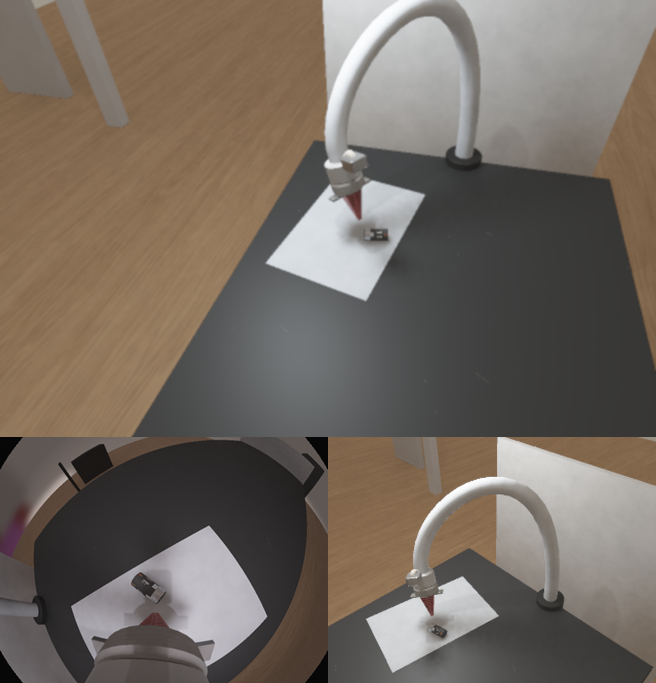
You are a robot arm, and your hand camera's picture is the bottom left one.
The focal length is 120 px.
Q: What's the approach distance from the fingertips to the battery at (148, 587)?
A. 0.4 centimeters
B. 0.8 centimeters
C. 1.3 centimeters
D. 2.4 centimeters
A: D. 2.4 centimeters
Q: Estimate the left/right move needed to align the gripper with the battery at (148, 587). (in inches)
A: Left 0.4 inches
